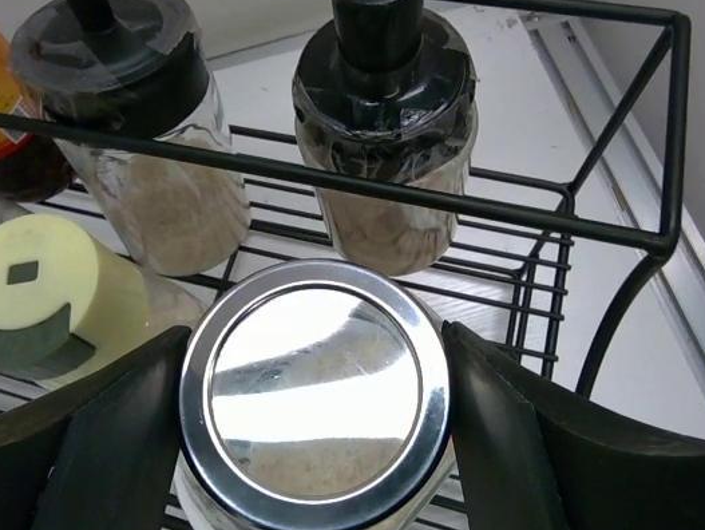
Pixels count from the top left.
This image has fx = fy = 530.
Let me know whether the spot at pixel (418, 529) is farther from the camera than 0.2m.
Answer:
Yep.
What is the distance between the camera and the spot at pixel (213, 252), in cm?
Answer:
Approximately 24.2cm.
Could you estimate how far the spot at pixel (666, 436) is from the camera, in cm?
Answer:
Approximately 7.2cm.
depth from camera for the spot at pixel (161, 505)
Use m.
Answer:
Approximately 0.117m.
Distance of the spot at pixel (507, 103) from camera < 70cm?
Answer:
Yep.
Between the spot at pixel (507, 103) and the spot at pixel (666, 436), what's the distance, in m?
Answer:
Approximately 0.424m.
